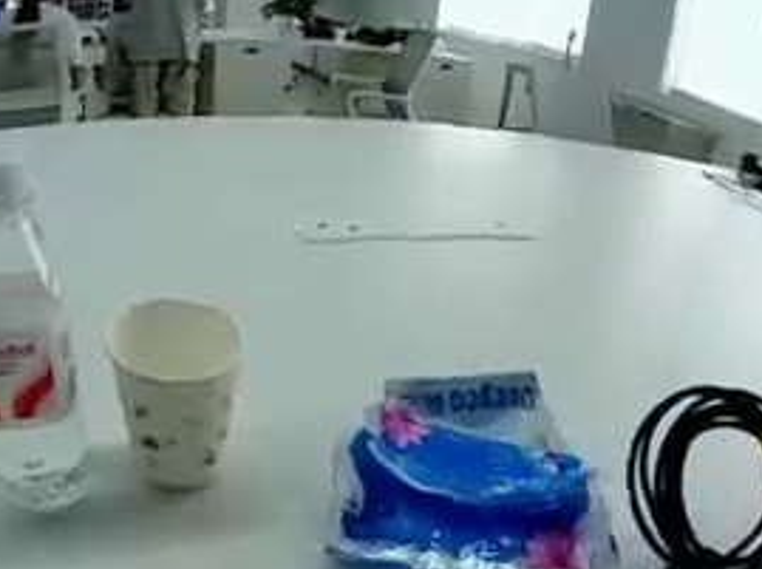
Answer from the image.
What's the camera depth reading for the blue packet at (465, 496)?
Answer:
around 288 millimeters
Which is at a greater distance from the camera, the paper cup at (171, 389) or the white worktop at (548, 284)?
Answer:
the white worktop
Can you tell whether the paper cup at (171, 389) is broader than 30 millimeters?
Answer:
yes
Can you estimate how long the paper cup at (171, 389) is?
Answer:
around 99 millimeters
